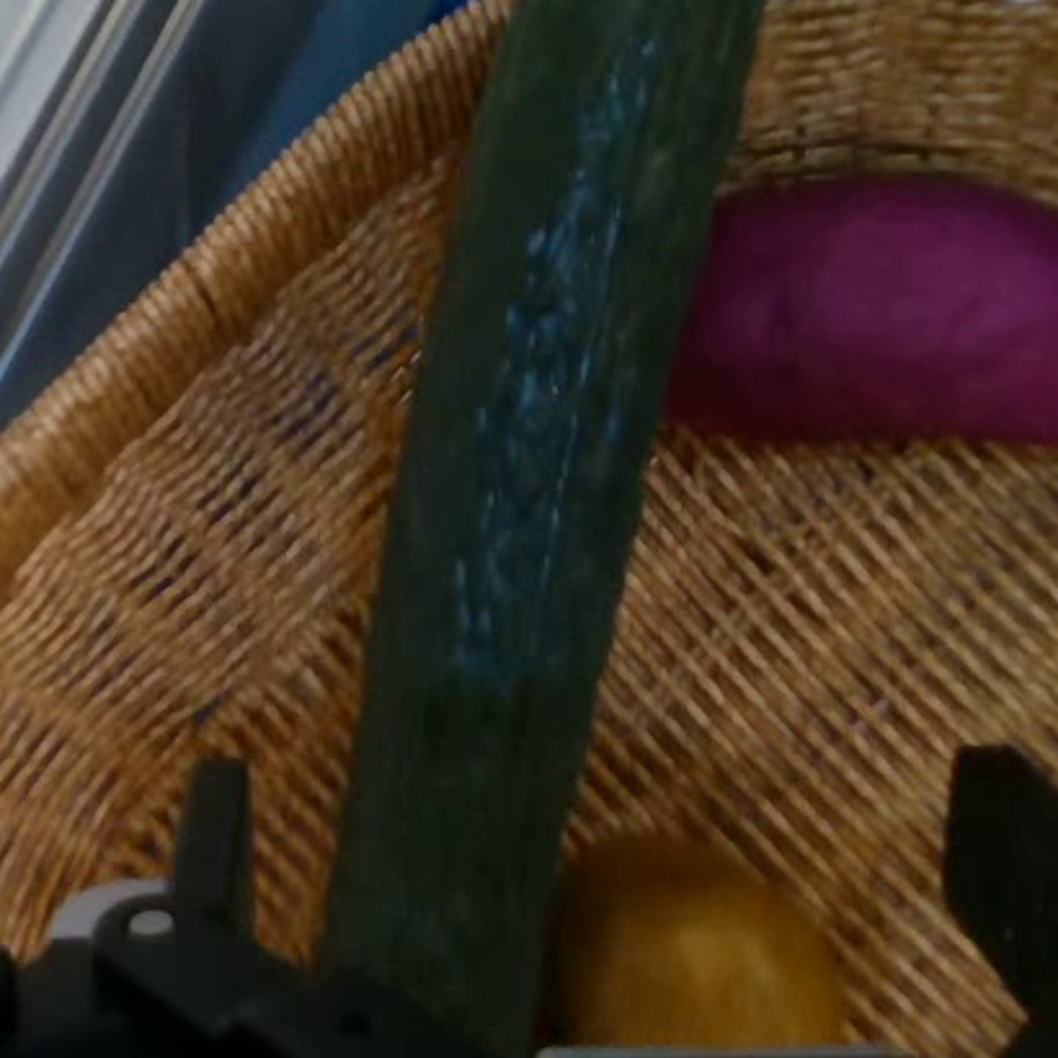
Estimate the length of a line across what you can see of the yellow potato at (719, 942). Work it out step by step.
Real size ≈ 4.7 cm
Edges: (557, 938), (831, 945)
Size in the image = sqrt((831 - 557)^2 + (945 - 938)^2) = 274 px
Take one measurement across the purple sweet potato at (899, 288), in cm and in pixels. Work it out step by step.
Real size ≈ 4.5 cm
Edges: (896, 434), (903, 176)
Size in the image = sqrt((903 - 896)^2 + (434 - 176)^2) = 258 px
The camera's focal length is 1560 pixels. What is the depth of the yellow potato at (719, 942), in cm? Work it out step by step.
Depth = focal length * real size / size in the image = 1560 * 4.7 / 274 = 26.8 cm
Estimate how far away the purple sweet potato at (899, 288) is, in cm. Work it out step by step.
Depth = focal length * real size / size in the image = 1560 * 4.5 / 258 = 27.2 cm
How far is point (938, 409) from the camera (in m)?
0.28
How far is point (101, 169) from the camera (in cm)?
44.9
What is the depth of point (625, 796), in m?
0.30
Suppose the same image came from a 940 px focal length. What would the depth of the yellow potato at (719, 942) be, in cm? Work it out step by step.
Depth = focal length * real size / size in the image = 940 * 4.7 / 274 = 16.1 cm
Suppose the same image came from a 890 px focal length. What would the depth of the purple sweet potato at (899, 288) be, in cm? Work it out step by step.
Depth = focal length * real size / size in the image = 890 * 4.5 / 258 = 15.5 cm
